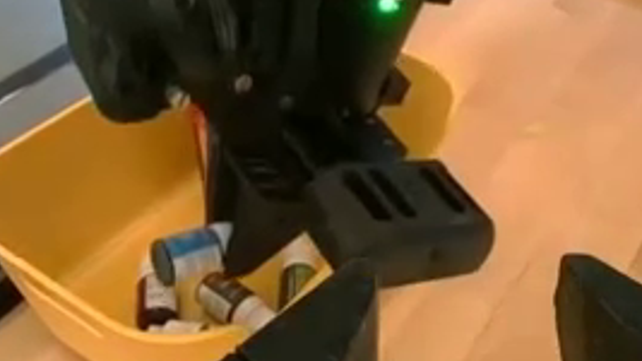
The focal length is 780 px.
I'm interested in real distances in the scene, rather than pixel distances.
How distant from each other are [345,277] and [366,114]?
168mm

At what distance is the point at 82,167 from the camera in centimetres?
38.5

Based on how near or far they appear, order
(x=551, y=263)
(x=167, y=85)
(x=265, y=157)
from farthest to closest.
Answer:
(x=551, y=263)
(x=265, y=157)
(x=167, y=85)

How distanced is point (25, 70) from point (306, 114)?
6.476ft

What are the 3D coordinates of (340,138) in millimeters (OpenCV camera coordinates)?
(7, -14, 253)

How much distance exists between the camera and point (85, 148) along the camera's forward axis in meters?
0.383

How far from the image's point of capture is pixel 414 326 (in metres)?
0.368

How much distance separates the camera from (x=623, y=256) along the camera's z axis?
396mm

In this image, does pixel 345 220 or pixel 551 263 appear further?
pixel 551 263

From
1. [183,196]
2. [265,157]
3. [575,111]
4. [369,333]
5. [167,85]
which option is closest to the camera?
[369,333]

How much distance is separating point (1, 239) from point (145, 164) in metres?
0.087

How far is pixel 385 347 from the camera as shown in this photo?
0.361 metres

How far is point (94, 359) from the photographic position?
33.1 cm

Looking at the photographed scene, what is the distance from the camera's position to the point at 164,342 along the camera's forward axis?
0.908 ft

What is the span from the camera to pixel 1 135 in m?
1.863

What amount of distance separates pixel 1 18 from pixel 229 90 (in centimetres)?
223.3

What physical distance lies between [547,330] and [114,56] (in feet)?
0.784

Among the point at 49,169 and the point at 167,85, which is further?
the point at 49,169

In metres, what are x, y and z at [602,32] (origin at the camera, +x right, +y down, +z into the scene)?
(0.208, -0.109, 0.553)

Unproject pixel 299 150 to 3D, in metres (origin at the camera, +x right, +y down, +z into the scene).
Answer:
(-0.006, -0.010, 0.253)

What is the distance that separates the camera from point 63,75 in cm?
204.2

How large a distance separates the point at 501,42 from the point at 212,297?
1.033 ft
